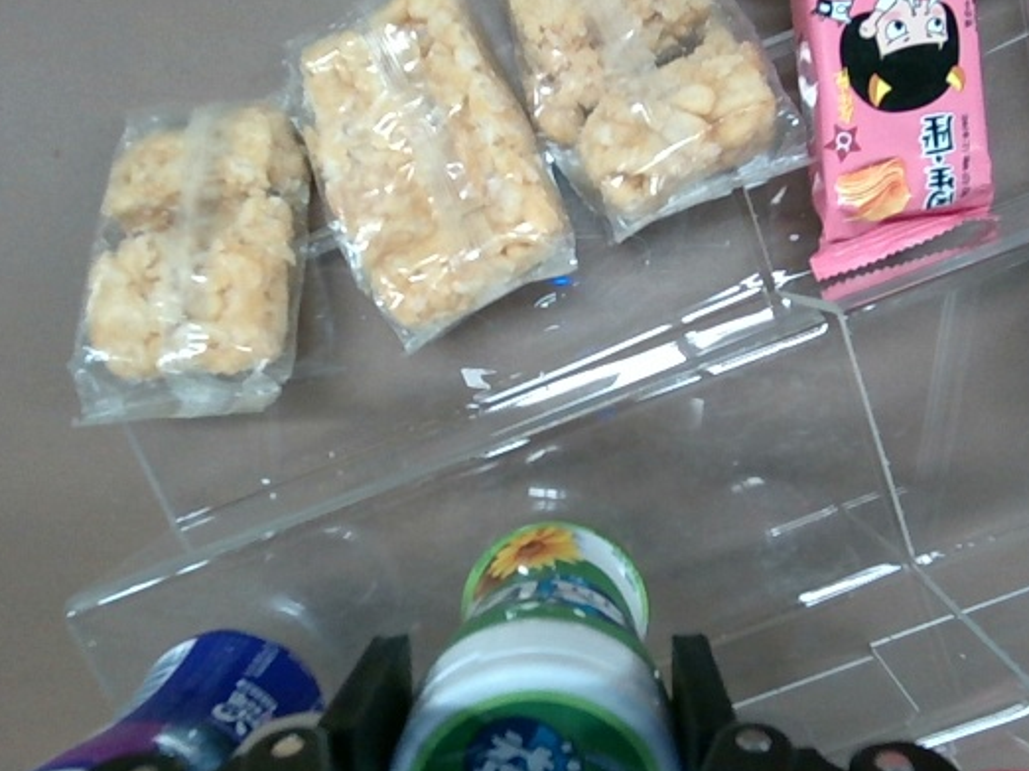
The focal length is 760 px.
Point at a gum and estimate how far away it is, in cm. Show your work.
Pixel: (537, 720)
Edge pixels: (416, 699), (665, 699)
Apparent span = 665 - 416 = 249 px
True span: about 4.4 cm
Distance from the camera = focal length * true span / apparent span = 760 * 4.4 / 249 = 13.4 cm
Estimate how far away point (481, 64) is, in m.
0.24
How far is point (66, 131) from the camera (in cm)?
28.0
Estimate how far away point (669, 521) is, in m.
0.30
